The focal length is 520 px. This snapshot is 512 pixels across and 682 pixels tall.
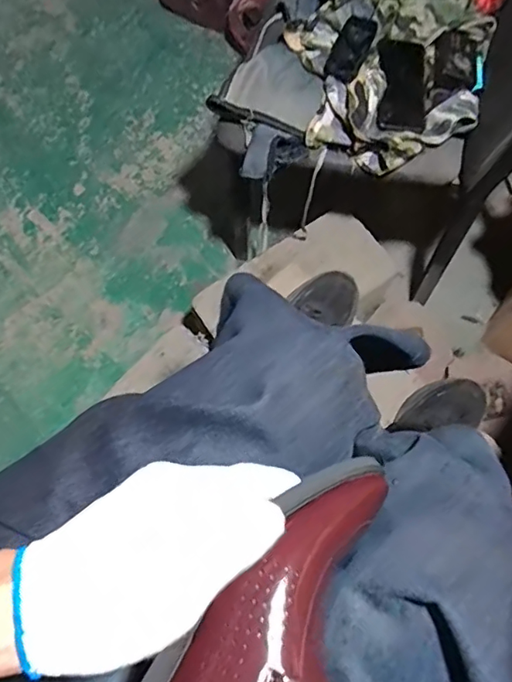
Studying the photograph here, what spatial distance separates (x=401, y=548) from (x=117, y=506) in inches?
6.70

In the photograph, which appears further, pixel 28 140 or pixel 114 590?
pixel 28 140

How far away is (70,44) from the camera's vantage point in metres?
1.508

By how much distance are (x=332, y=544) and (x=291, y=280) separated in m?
0.678

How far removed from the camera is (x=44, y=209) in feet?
4.304

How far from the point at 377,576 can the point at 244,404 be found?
129mm

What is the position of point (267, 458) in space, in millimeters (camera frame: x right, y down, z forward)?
(7, 73, 324)

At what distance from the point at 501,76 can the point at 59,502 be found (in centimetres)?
84.4

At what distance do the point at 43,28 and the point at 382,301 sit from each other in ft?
4.205

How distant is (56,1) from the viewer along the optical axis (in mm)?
1576

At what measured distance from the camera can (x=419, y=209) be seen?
3.600 feet

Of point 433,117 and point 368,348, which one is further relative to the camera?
point 433,117

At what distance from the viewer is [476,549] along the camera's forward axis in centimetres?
30.9

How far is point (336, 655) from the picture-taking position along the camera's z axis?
11.77 inches

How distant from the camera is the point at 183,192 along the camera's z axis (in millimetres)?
1342

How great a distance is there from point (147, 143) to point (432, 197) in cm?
77.6

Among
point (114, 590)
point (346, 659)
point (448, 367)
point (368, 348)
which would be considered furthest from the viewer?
point (448, 367)

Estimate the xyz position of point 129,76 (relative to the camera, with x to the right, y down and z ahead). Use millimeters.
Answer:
(-358, -747, 1465)

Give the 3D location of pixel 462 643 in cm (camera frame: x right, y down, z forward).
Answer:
(11.0, 16.1, 27.5)

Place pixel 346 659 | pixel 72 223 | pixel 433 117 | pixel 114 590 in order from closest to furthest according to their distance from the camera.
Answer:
pixel 114 590 < pixel 346 659 < pixel 433 117 < pixel 72 223

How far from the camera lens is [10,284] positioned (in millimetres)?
1258

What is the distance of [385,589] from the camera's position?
0.301 m

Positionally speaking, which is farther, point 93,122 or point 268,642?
point 93,122
